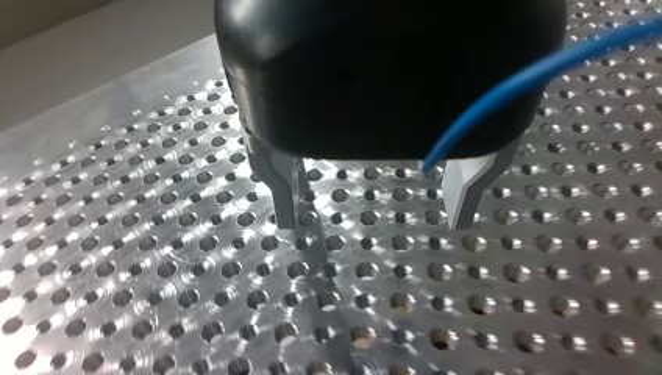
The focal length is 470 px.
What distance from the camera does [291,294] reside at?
18.8 cm

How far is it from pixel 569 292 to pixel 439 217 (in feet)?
0.19

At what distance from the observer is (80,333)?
0.19 meters

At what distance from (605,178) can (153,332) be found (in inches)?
7.81

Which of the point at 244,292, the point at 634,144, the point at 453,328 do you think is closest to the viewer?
the point at 453,328

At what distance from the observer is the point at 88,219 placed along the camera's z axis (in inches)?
9.06

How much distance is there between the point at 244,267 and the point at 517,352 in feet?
0.36

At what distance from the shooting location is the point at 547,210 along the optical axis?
20.0 centimetres

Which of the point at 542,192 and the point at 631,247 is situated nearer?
the point at 631,247

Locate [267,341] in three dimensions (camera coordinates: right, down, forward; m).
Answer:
(-0.025, 0.051, 0.175)

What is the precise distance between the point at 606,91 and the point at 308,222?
0.560 feet

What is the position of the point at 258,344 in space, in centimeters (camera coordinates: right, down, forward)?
(-2.9, 5.2, 17.5)

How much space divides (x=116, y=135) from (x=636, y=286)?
0.871 feet

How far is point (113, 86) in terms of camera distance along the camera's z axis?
0.31 m

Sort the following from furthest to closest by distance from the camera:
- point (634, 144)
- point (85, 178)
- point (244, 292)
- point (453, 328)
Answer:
point (85, 178), point (634, 144), point (244, 292), point (453, 328)

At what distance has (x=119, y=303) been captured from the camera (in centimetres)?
19.6

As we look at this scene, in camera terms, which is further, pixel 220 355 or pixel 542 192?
pixel 542 192

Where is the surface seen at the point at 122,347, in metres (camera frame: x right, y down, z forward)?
(-0.081, 0.055, 0.181)

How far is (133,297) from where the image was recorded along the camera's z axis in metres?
0.20

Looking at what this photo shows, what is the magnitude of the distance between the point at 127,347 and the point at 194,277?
0.04 m

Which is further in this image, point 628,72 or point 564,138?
point 628,72

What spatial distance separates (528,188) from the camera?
211 mm

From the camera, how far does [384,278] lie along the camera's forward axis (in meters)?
0.19
